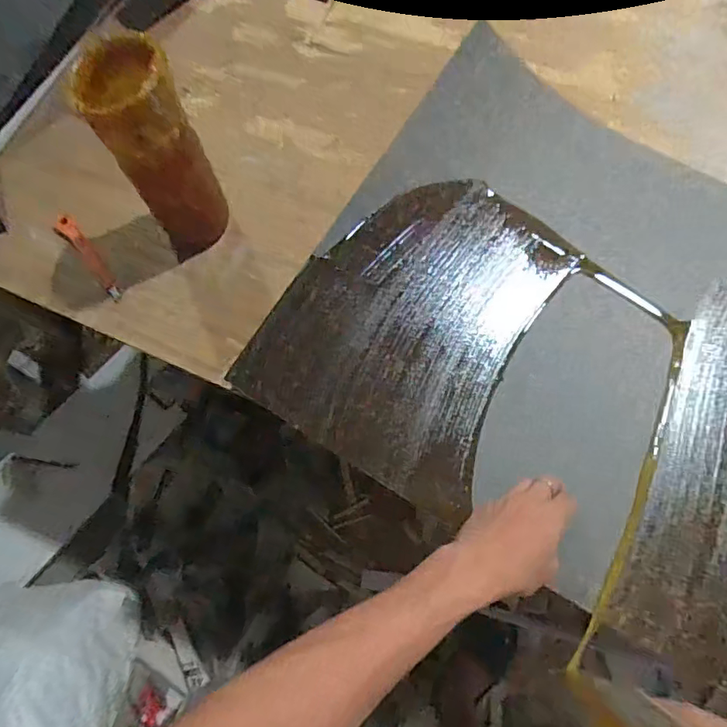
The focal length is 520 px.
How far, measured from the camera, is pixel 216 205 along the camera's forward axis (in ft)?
2.05

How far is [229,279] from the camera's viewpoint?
0.65m

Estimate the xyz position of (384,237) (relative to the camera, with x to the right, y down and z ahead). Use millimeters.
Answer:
(23, -140, 577)

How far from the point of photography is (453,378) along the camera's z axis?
56.9cm

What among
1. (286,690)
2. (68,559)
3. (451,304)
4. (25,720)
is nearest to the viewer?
(286,690)

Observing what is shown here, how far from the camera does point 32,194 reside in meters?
0.71

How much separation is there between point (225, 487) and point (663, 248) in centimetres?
106.5

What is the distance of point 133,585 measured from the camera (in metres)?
1.25

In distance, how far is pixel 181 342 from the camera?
63.1 centimetres

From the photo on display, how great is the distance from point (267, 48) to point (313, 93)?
0.390ft

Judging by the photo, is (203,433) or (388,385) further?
(203,433)

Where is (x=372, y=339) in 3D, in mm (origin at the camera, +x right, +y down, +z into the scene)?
(10, -26, 567)

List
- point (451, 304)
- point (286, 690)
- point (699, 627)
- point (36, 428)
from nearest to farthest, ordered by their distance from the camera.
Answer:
point (286, 690) → point (699, 627) → point (451, 304) → point (36, 428)

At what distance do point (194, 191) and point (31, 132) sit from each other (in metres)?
0.34

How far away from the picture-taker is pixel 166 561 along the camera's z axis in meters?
1.26

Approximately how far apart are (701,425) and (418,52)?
1.989 ft

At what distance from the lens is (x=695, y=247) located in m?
0.61

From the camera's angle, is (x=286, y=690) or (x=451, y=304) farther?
(x=451, y=304)

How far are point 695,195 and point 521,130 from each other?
0.22 m

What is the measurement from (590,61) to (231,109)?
20.59 inches

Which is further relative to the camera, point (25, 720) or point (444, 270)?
point (25, 720)

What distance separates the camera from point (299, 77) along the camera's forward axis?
0.73 meters

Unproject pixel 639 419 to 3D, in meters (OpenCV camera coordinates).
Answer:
(0.294, 0.060, 0.555)
